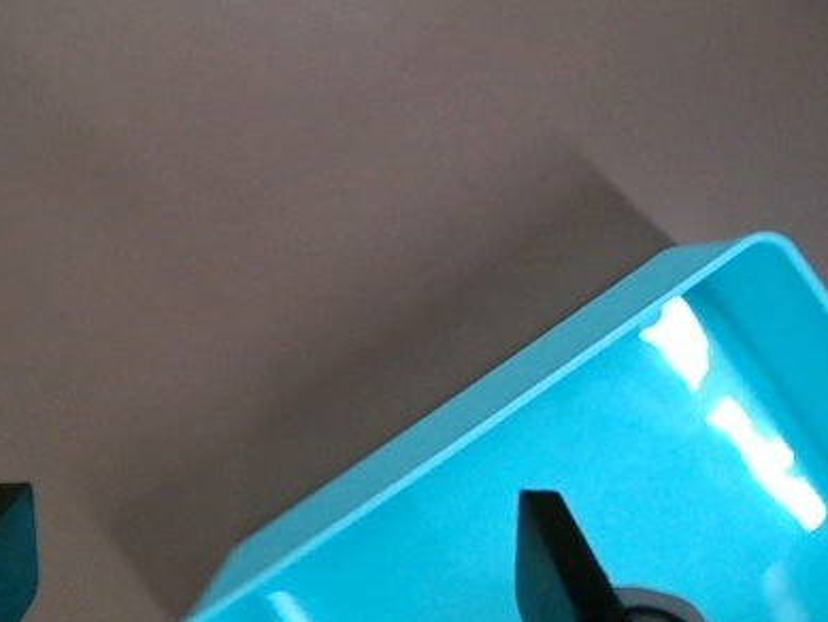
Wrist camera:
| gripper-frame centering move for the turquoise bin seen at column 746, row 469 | Right: 23 cm, down: 11 cm. |
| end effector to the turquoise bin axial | 26 cm. |
